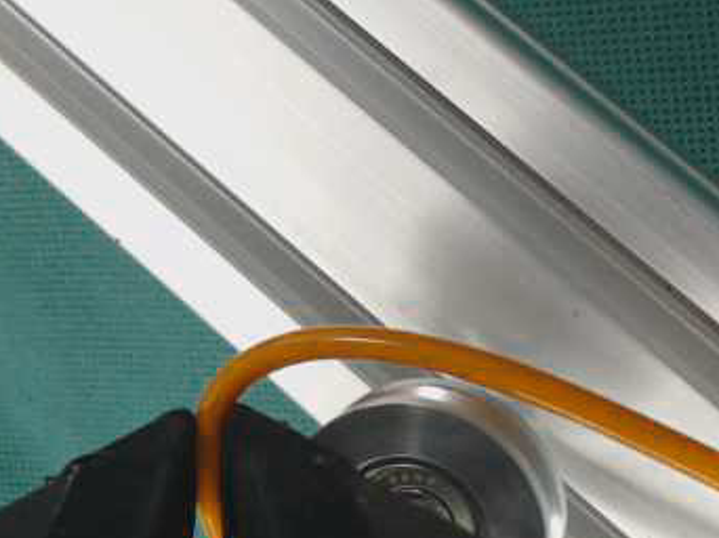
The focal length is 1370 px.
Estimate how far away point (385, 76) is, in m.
0.191
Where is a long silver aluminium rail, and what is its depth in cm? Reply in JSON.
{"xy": [238, 158], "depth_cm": 19.8}
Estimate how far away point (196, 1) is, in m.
0.195
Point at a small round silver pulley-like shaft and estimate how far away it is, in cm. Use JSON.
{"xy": [446, 463], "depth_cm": 15.4}
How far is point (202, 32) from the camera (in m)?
0.196
